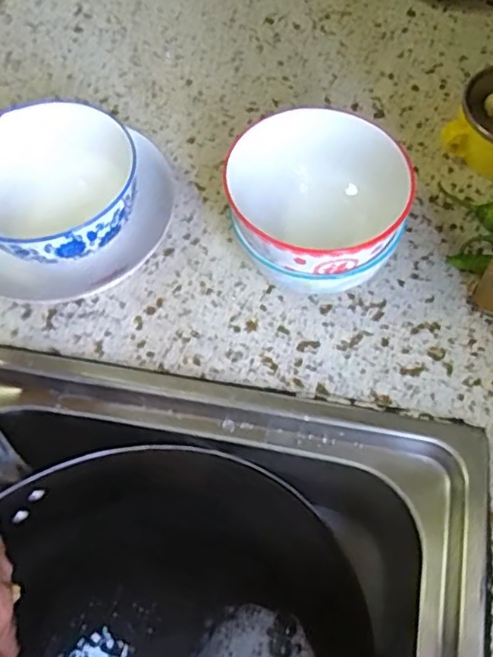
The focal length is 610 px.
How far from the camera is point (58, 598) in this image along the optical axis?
1.638ft

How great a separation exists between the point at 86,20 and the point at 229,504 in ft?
1.600

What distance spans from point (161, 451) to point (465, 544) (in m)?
0.218

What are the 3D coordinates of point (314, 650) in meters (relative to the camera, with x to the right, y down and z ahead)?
(0.058, 0.260, 0.517)

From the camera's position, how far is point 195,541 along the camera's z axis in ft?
1.668

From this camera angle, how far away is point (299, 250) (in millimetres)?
372

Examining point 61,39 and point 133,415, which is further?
point 61,39

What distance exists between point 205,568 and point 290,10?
1.760ft

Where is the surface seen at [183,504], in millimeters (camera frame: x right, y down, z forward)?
(-46, 133, 490)

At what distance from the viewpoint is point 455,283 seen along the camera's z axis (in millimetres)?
455

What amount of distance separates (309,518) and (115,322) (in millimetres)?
212

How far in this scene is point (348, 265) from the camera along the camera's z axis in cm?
38.9

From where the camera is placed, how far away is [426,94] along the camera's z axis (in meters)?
0.541

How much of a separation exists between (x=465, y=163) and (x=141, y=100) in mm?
302

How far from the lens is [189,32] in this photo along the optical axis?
594 mm

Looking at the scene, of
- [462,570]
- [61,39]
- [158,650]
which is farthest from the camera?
[61,39]

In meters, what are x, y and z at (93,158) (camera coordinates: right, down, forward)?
(-0.117, -0.133, 0.475)

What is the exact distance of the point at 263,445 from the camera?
1.402 feet

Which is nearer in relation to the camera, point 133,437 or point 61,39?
point 133,437

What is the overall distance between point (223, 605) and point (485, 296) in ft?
1.103

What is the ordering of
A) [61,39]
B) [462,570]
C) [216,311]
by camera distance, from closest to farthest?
[462,570] < [216,311] < [61,39]

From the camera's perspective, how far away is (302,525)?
0.488 meters

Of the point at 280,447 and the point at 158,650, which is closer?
the point at 280,447
